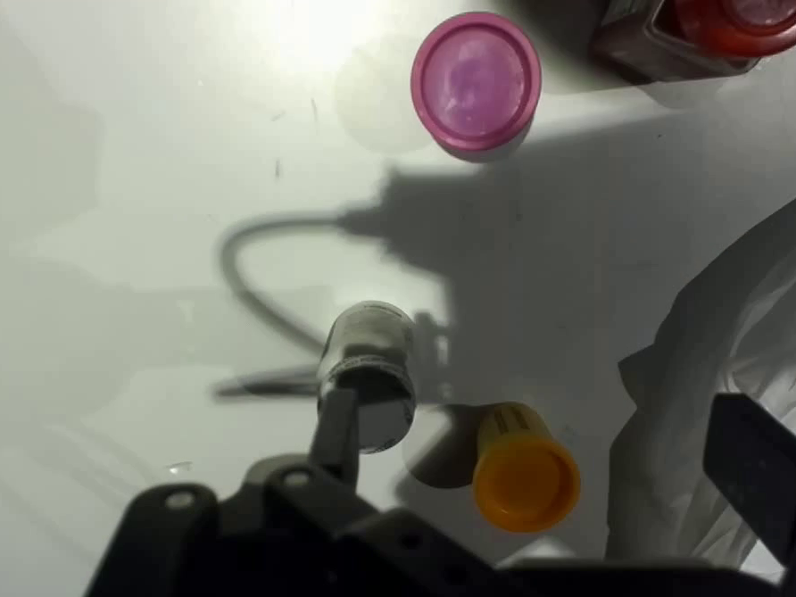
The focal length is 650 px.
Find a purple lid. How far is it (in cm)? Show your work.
Pixel: (477, 61)
Endpoints: (411, 82), (540, 82)
Apparent size = 540 - 411 = 129 px
Actual size ≈ 4.9 cm
Depth = focal length × actual size / apparent size = 650 × 4.9 / 129 = 24.7 cm
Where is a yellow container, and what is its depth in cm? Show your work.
Pixel: (526, 478)
Endpoints: (479, 428), (557, 522)
Apparent size = √((557 - 479)² + (522 - 428)²) = 122 px
Actual size ≈ 5.9 cm
Depth = focal length × actual size / apparent size = 650 × 5.9 / 122 = 31.4 cm
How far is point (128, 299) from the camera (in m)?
0.34
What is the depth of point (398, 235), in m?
0.33
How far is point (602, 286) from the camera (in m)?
0.34
